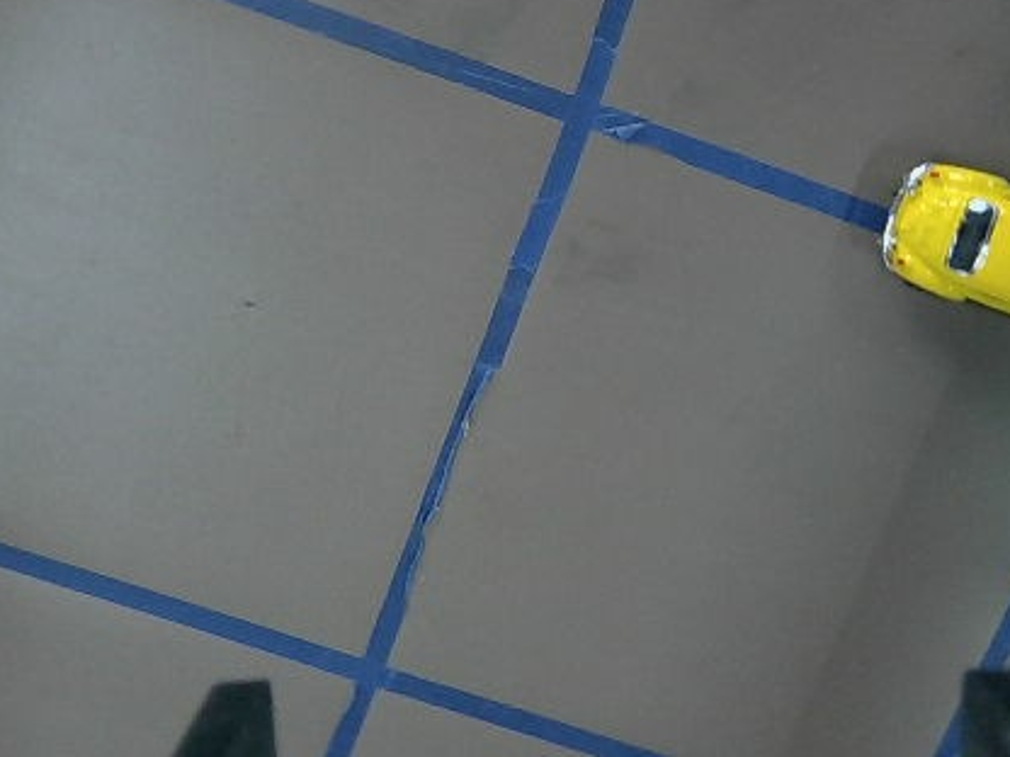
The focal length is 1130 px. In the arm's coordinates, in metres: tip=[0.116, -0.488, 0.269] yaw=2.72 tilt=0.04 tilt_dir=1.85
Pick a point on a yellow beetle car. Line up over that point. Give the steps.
Yellow beetle car: pixel (972, 238)
Going straight down, the gripper lands at: (542, 344)
Gap right in the image ≈ 0.149 m
Gap up in the image ≈ 0.041 m
Image right, in the arm's axes = (cos(yaw), sin(yaw)) = (cos(2.72), sin(2.72)) = (-0.912, 0.409)
Image up, in the arm's axes = (-sin(yaw), cos(yaw)) = (-0.409, -0.912)
Move = gap right × image right + gap up × image up = 0.149 × (-0.912, 0.409) + 0.041 × (-0.409, -0.912) = (-0.153, 0.024) m
Target = tip + move = (0.116, -0.488) + (-0.153, 0.024) = (-0.037, -0.464) m
Distance to move = √((-0.153)² + 0.024²) = 0.155 m
Lined up to begin with (within 0.02 m)? 0.155 ≥ 0.02, so no
